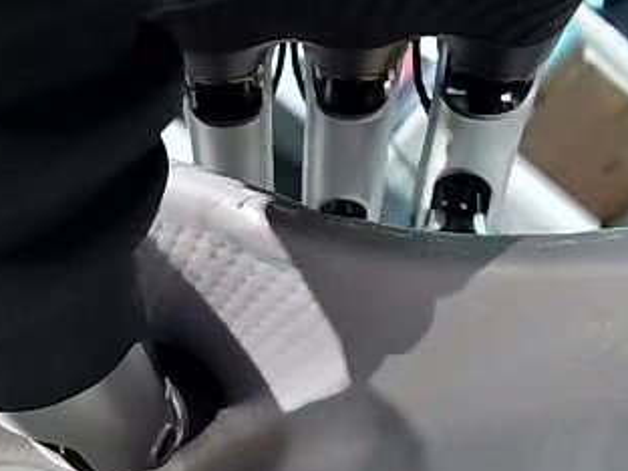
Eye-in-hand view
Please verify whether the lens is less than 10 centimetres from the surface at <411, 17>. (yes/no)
Yes.
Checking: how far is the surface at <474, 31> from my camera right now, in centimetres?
9.2 centimetres.
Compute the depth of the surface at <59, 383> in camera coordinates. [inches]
2.8 inches.
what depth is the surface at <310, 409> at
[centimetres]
8.9 centimetres.
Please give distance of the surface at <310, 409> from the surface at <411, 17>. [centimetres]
5.3 centimetres.
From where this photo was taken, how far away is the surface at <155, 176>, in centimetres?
6.8 centimetres.
